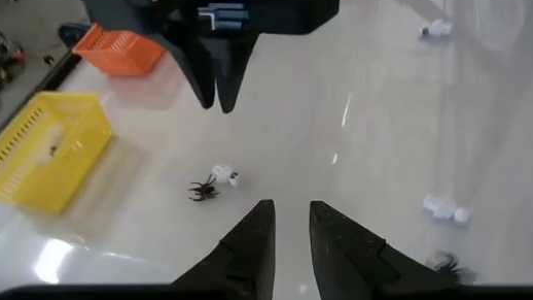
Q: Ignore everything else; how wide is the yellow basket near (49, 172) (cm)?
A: about 17.0 cm
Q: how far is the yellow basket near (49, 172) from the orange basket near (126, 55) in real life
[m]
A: about 0.191 m
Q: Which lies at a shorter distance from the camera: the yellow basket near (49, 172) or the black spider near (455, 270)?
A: the black spider
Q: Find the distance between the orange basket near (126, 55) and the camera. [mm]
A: about 457 mm
